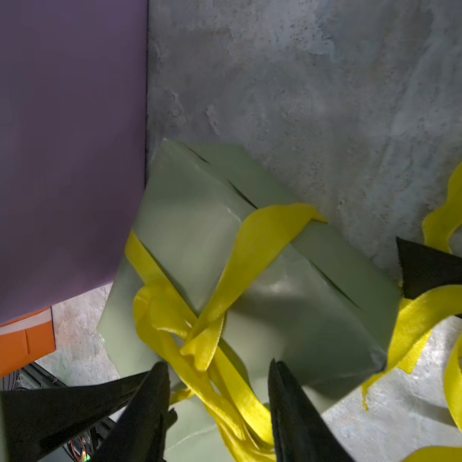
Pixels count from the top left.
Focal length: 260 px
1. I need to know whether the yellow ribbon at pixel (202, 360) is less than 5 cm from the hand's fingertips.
Yes.
